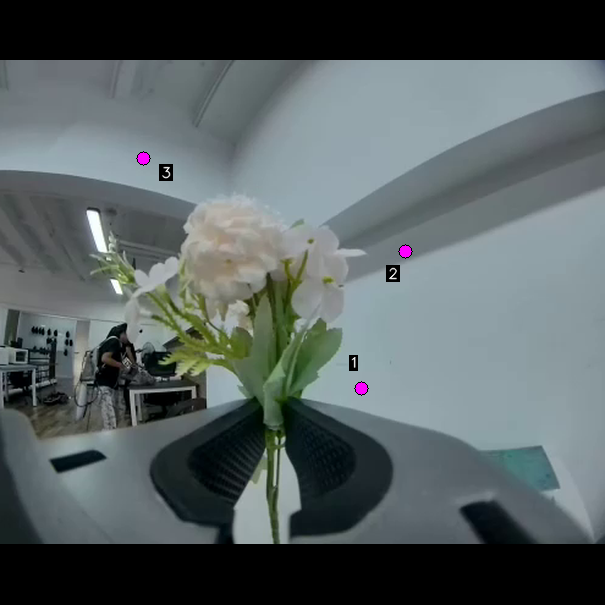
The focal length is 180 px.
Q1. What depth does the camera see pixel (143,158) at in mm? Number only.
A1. 825

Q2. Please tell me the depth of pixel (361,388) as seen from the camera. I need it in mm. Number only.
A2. 573

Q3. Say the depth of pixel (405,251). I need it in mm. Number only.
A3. 532

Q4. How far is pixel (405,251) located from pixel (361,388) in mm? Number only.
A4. 452

